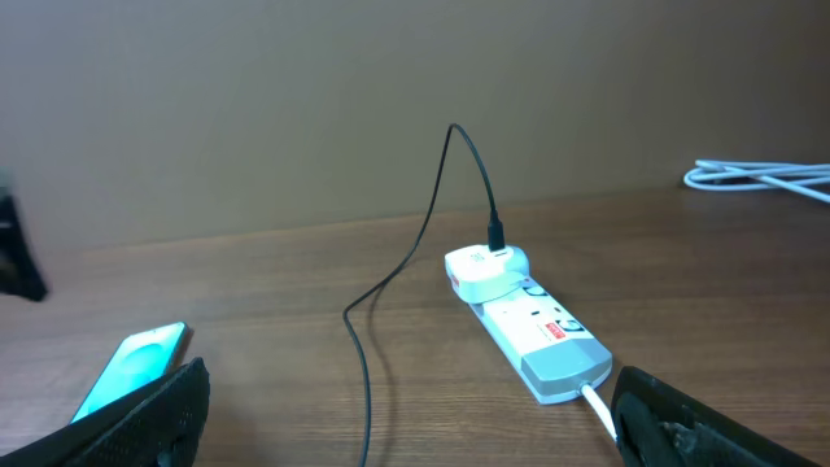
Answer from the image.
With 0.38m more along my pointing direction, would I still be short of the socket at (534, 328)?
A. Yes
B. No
B
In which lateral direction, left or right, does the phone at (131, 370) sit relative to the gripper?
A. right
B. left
B
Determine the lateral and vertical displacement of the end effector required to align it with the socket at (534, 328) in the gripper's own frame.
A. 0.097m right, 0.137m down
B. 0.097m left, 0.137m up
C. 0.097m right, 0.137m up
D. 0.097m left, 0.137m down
A
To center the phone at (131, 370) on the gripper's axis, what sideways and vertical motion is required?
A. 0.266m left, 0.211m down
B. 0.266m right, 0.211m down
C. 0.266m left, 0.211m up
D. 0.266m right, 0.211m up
A
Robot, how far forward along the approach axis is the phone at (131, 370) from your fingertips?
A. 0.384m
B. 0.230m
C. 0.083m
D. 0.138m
B
